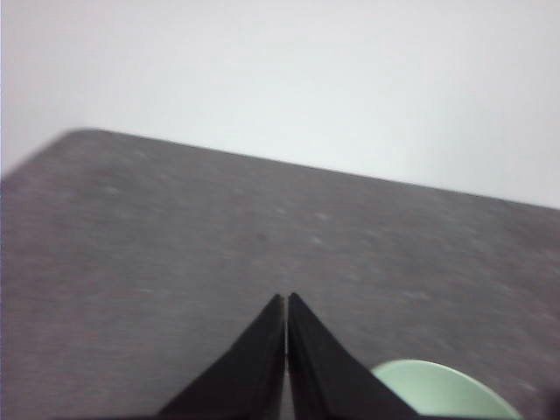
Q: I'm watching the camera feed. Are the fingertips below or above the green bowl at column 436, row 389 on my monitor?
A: Above
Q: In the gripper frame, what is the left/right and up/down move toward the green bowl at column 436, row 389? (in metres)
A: Right by 0.117m / down by 0.171m
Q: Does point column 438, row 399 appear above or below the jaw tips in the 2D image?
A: Below
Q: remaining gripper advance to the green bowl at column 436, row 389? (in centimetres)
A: Roughly 14.0cm
